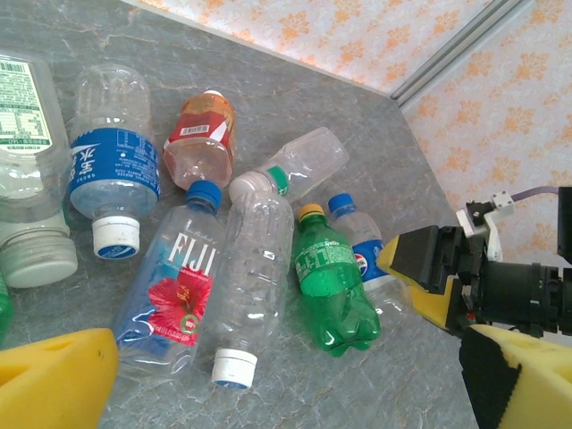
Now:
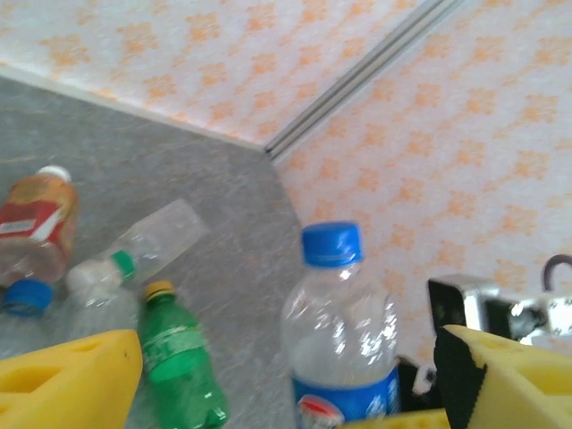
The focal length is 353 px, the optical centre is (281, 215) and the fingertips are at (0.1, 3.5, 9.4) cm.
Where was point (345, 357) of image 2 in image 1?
out of view
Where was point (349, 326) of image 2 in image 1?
out of view
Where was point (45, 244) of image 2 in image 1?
[219, 146]
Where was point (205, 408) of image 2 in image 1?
[357, 317]
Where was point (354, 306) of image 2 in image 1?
out of view
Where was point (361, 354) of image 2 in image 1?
out of view
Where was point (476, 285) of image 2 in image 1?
out of view
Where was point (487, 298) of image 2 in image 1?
out of view
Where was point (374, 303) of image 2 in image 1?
out of view
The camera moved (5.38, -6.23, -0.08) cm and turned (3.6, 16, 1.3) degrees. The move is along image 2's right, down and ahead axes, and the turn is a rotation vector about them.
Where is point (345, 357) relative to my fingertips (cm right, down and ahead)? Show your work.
Same point in image 1: out of view, so can't triangulate
Depth ≈ 16.3 cm
Right of the camera = (x − centre x) × depth / focal length = (345 − 281) × 16.3 / 353 = 3.0 cm
Down from the camera = (y − centre y) × depth / focal length = (357 − 215) × 16.3 / 353 = 6.6 cm
From the fingertips = (right, down, depth) − fingertips = (3.0, 6.6, 16.3) − (0.1, 3.5, 9.4) = (2.9, 3.1, 6.9) cm
If I closed now, would that point be between the fingertips? no
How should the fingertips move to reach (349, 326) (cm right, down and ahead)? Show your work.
Same point in image 1: out of view, so can't triangulate
Depth ≈ 16.4 cm
Right of the camera = (x − centre x) × depth / focal length = (349 − 281) × 16.4 / 353 = 3.2 cm
Down from the camera = (y − centre y) × depth / focal length = (326 − 215) × 16.4 / 353 = 5.2 cm
From the fingertips = (right, down, depth) − fingertips = (3.2, 5.2, 16.4) − (0.1, 3.5, 9.4) = (3.1, 1.7, 7.0) cm
If I closed now, would that point be between the fingertips? no
